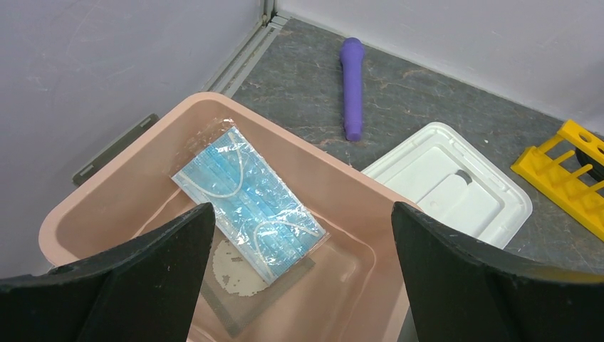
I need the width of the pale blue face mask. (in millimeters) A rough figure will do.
93
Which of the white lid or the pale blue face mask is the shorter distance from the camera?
pale blue face mask
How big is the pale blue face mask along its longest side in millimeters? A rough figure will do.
170
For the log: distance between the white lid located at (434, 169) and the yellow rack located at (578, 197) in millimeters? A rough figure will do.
257
